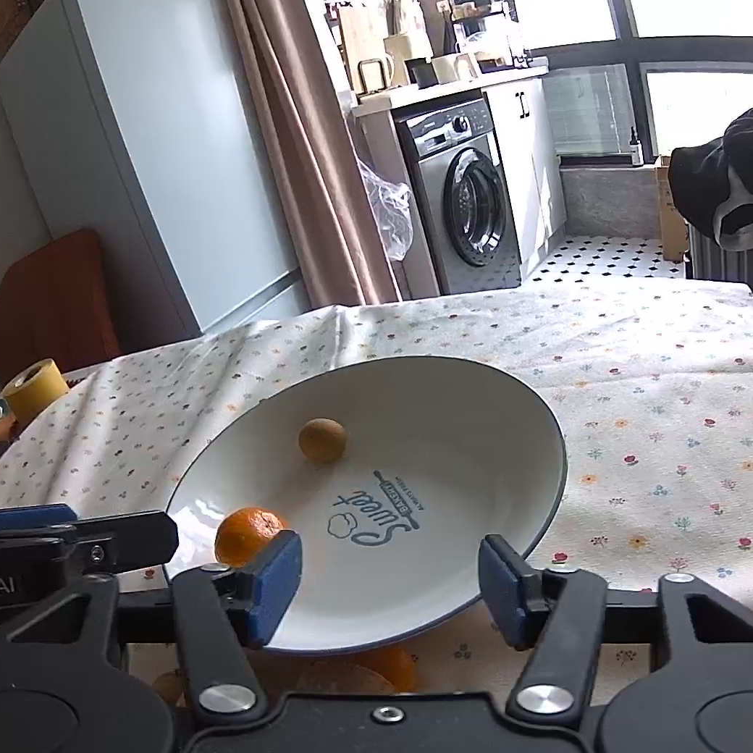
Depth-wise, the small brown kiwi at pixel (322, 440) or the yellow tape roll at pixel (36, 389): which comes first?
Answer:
small brown kiwi
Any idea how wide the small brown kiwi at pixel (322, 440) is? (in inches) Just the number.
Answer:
1.1
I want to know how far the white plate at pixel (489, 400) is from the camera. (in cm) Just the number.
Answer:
29.8
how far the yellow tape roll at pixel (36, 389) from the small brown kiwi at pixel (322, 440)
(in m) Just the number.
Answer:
0.427
